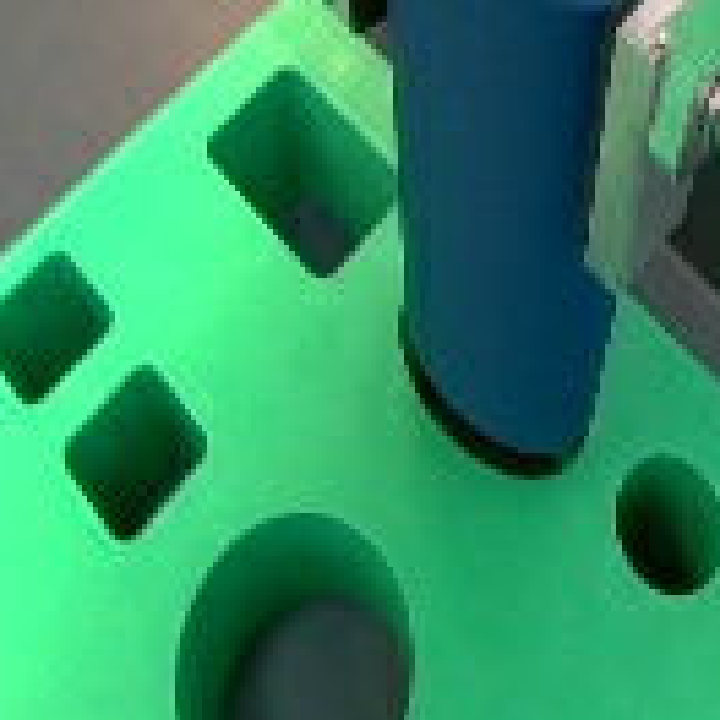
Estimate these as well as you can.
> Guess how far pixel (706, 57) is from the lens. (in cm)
10.6cm
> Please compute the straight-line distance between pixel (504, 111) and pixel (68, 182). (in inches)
8.7in
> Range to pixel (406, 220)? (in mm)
173mm
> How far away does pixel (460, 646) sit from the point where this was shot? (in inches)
7.7in
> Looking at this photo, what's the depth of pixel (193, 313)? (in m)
0.231m
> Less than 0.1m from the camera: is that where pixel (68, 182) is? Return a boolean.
False
